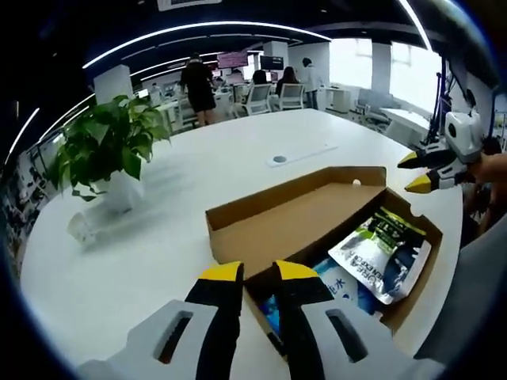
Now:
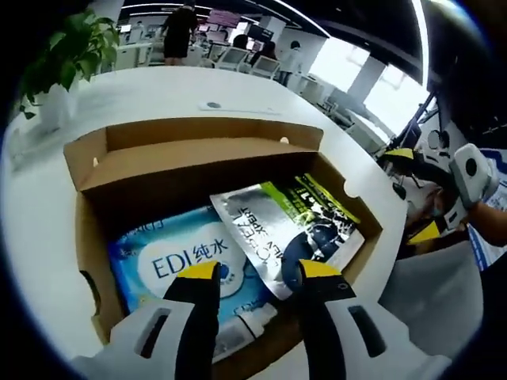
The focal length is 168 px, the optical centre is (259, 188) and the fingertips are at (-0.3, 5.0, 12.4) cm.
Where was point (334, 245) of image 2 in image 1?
[412, 258]
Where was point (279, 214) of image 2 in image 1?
[374, 249]
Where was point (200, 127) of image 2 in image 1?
[287, 190]
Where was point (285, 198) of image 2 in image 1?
[374, 235]
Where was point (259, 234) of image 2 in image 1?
[366, 267]
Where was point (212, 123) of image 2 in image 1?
[296, 184]
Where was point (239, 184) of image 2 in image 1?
[342, 234]
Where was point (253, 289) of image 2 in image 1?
[365, 304]
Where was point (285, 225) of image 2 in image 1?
[379, 255]
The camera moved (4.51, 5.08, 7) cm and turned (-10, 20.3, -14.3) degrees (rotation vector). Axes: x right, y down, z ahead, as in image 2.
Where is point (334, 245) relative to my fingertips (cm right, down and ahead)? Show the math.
Same point in image 1: (412, 258)
Lens distortion: too large to triangulate
Depth ≈ 16.5 cm
Right of the camera ≈ 8.3 cm
Down from the camera ≈ 6.2 cm
Offset = (right, down, depth) − fingertips = (8.3, 6.2, 16.5) − (-0.3, 5.0, 12.4) = (8.6, 1.2, 4.1) cm
Between the fingers? no
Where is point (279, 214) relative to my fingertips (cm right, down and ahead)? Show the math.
Same point in image 1: (374, 249)
Lens distortion: too large to triangulate
Depth ≈ 16.9 cm
Right of the camera = (x − centre x) × depth ÷ focal length = (279 − 259) × 16.9 ÷ 168 = 2.0 cm
Down from the camera = (y − centre y) × depth ÷ focal length = (214 − 188) × 16.9 ÷ 168 = 2.6 cm
Offset = (right, down, depth) − fingertips = (2.0, 2.6, 16.9) − (-0.3, 5.0, 12.4) = (2.3, -2.4, 4.5) cm
Between the fingers? no
